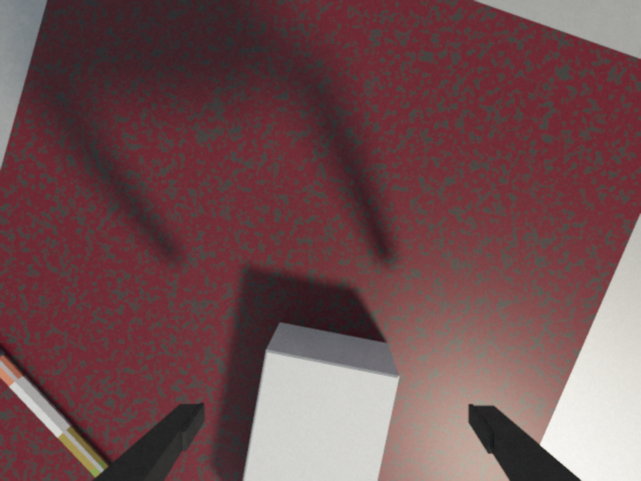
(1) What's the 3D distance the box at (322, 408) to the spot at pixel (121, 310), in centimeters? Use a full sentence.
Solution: As the crow flies, the box at (322, 408) to the spot at pixel (121, 310) is 11.2cm.
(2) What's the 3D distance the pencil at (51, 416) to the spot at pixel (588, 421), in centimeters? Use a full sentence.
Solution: As the crow flies, the pencil at (51, 416) to the spot at pixel (588, 421) is 26.3cm.
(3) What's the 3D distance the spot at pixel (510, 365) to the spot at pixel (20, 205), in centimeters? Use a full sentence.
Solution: As the crow flies, the spot at pixel (510, 365) to the spot at pixel (20, 205) is 25.1cm.
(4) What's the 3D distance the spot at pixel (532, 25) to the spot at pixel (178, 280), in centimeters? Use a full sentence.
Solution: As the crow flies, the spot at pixel (532, 25) to the spot at pixel (178, 280) is 20.2cm.
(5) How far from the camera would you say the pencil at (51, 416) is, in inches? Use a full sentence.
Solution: From the lens, the pencil at (51, 416) is about 8.1in away.
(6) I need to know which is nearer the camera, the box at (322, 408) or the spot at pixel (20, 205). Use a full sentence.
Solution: Of the box at (322, 408) and the spot at pixel (20, 205), the shallower in depth is the box at (322, 408).
